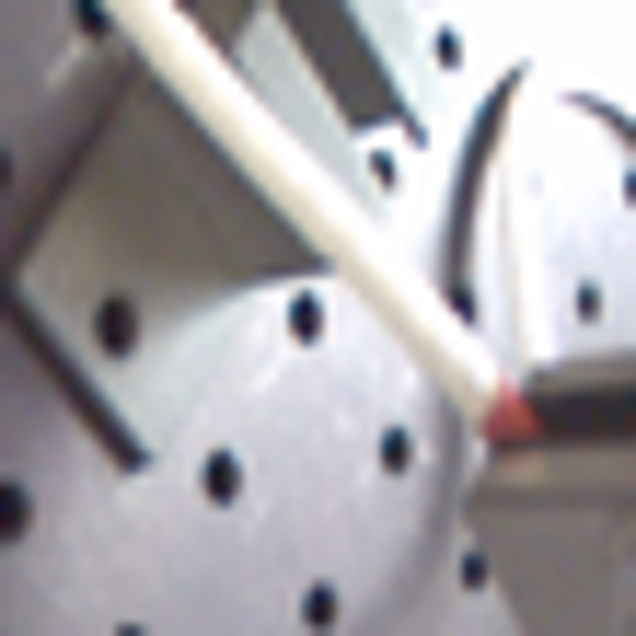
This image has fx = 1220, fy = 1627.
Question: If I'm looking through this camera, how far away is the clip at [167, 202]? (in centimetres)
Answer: 19 cm

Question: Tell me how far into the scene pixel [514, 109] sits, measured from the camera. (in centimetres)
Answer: 24 cm

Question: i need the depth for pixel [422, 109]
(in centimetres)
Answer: 19 cm

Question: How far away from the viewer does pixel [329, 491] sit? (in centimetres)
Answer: 21 cm

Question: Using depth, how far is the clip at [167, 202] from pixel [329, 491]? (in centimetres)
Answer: 5 cm

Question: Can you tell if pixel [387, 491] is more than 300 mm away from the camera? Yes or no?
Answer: No

